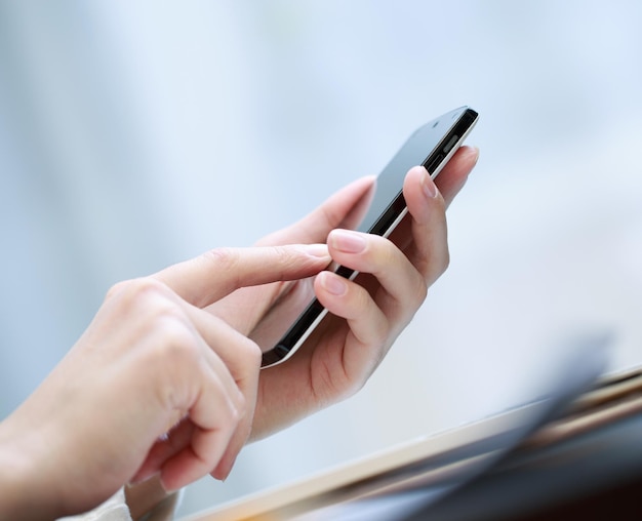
Input: Say the depth of the smartphone at x=376, y=217.
Output: 40.5 cm
